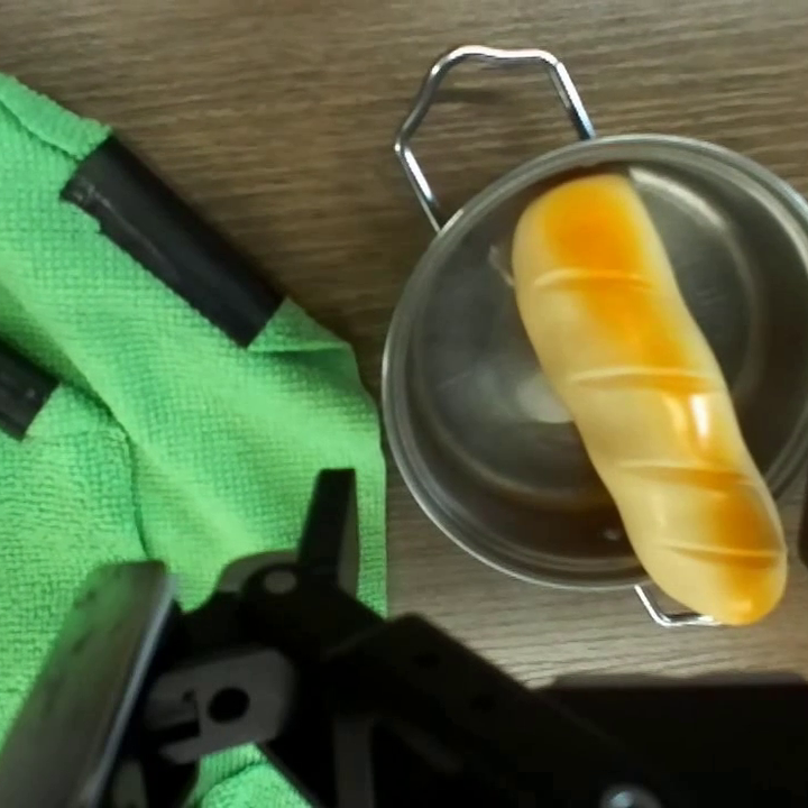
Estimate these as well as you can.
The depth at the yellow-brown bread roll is 16.4 centimeters.
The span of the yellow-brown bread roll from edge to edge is 3.1 centimeters.
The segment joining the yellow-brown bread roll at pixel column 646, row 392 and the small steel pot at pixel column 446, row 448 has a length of 5.5 centimeters.
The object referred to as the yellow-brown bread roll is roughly 9.8 centimeters long.
